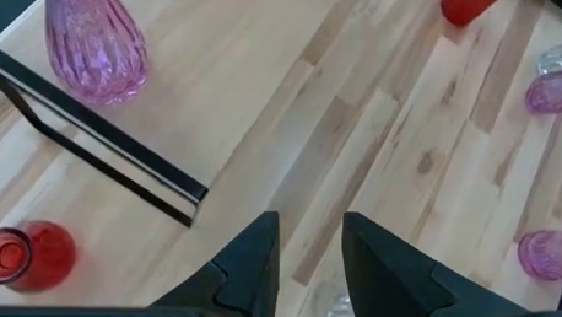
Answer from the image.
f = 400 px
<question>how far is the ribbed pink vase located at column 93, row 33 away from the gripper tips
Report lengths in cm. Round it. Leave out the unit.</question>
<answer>21</answer>
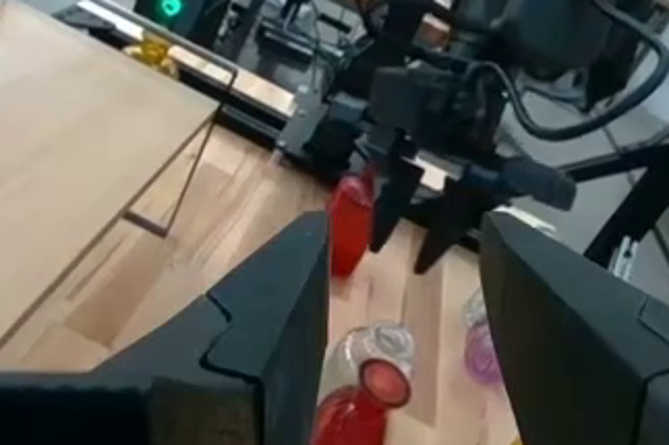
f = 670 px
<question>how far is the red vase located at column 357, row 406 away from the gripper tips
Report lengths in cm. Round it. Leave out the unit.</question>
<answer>34</answer>
